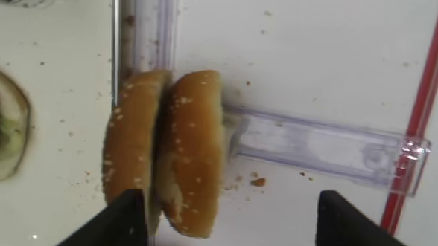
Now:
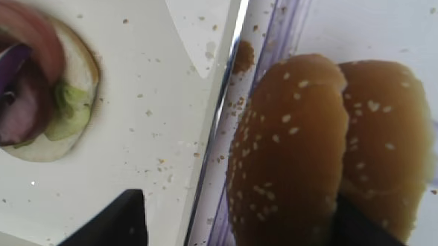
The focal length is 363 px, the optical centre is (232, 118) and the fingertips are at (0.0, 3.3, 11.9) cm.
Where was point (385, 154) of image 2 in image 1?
[190, 130]
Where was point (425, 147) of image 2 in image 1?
[214, 123]
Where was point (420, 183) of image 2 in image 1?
[215, 148]
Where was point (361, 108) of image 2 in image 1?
[178, 103]
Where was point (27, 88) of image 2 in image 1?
out of view
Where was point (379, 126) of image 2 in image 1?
[186, 112]
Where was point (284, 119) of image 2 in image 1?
[116, 111]
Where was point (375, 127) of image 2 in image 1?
[184, 113]
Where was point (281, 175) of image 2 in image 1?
[115, 148]
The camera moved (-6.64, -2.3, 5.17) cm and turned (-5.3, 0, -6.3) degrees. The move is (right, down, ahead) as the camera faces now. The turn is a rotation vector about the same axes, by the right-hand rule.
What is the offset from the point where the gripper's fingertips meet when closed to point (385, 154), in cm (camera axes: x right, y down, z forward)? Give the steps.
In image 1: (190, 130)
Lens distortion: small
Corrected for the turn = (190, 130) rotated by (5.3, 0, 6.3) degrees = (191, 92)
Shift in x = 191 − 385 = -194 px
Pixels from centre = 191 − 232 = -41 px
Depth = (focal length × move right − pixels from centre × move ahead) / shift = (363 × (-6.64) − (-41) × 5.17) / (-194) = (-2410.32 − (-211.97)) / (-194) = -2198.35 / (-194) = 11.3 cm
Right of the camera = (x − centre x) × depth / focal length = (385 − 232) × 11.3 / 363 = 4.8 cm
Down from the camera = (y − centre y) × depth / focal length = (154 − 118) × 11.3 / 363 = 1.1 cm
Offset = (right, down, depth) − fingertips = (4.8, 1.1, 11.3) − (0.0, 3.3, 11.9) = (4.8, -2.2, -0.6) cm
Would closing now pinch that exact spot? no
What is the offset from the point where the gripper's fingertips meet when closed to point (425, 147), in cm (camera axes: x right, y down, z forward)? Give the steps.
In image 1: (214, 123)
Lens distortion: small
Corrected for the turn = (214, 123) rotated by (5.3, 0, 6.3) degrees = (215, 87)
Shift in x = 215 − 425 = -210 px
Pixels from centre = 215 − 232 = -17 px
Depth = (focal length × move right − pixels from centre × move ahead) / shift = (363 × (-6.64) − (-17) × 5.17) / (-210) = (-2410.32 − (-87.89)) / (-210) = -2322.43 / (-210) = 11.1 cm
Right of the camera = (x − centre x) × depth / focal length = (425 − 232) × 11.1 / 363 = 5.9 cm
Down from the camera = (y − centre y) × depth / focal length = (147 − 118) × 11.1 / 363 = 0.9 cm
Offset = (right, down, depth) − fingertips = (5.9, 0.9, 11.1) − (0.0, 3.3, 11.9) = (5.9, -2.4, -0.8) cm
Would closing now pinch that exact spot? no
